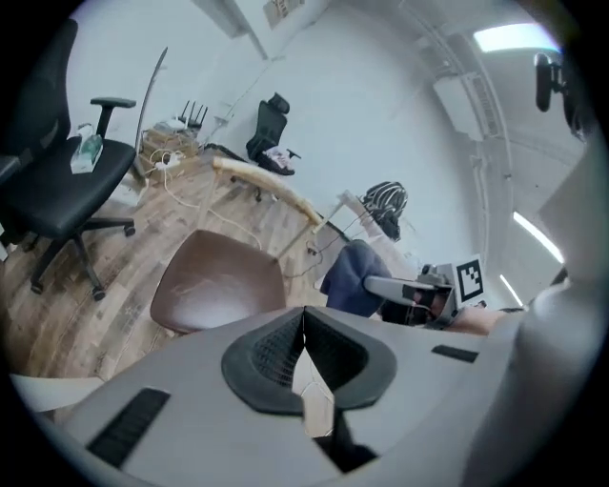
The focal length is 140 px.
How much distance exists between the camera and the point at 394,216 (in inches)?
39.68

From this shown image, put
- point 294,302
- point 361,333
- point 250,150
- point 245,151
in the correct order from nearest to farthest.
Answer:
point 361,333
point 294,302
point 250,150
point 245,151

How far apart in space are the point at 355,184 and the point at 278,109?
61.61 inches

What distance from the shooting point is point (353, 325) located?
0.077 m

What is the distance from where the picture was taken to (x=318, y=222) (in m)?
0.492

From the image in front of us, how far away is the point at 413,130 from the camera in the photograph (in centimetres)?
155.8

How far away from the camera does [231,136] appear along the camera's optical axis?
65.94 inches

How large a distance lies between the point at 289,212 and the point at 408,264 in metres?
1.533

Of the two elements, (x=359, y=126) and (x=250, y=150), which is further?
(x=359, y=126)

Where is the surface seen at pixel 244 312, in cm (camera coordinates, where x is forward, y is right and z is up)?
(38.2, -17.5, -20.1)

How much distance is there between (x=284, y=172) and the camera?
154.9 centimetres

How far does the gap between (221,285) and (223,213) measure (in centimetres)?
95.8

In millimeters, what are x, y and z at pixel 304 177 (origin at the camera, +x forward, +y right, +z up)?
(2142, 1, 1033)

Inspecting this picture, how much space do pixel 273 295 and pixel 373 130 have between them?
243.1 centimetres

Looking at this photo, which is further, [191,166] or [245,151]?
[245,151]

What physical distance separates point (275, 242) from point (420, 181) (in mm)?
2683

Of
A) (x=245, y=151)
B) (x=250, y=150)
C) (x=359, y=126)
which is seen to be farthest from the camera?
(x=245, y=151)

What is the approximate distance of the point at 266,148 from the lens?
1446mm

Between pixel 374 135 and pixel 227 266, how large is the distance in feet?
7.995

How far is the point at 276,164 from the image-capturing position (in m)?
1.447

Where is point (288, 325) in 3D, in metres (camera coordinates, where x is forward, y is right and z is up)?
(0.086, -0.010, -0.053)

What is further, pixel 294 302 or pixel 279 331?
pixel 294 302

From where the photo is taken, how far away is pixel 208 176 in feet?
4.177
